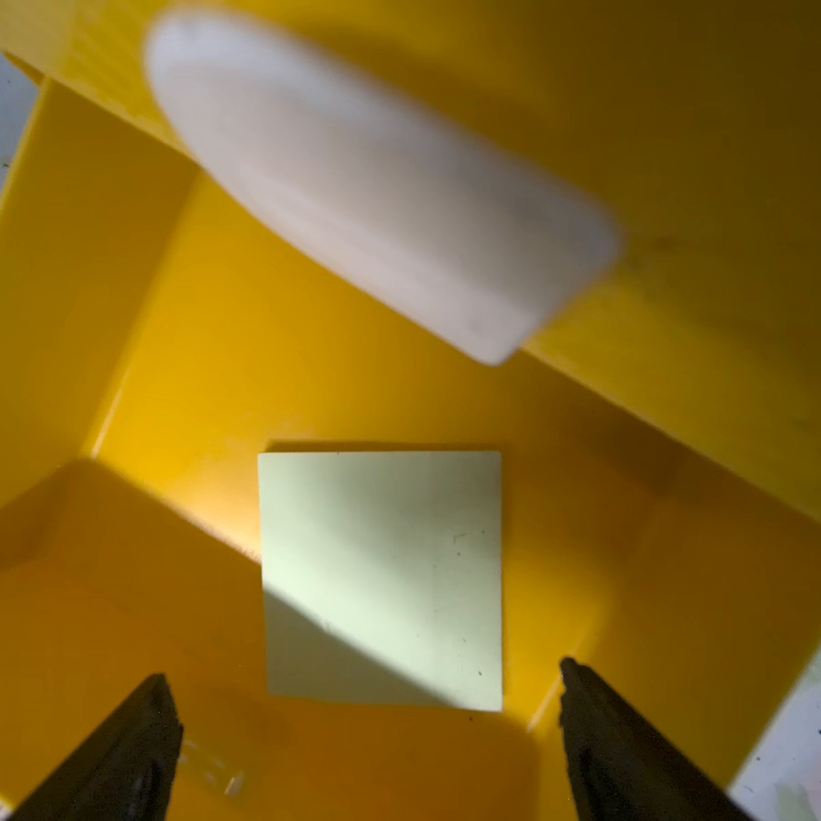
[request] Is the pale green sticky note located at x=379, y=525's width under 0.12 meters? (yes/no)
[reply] yes
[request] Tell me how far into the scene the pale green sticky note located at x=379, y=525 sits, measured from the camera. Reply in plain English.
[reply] It's about 0.145 meters away.
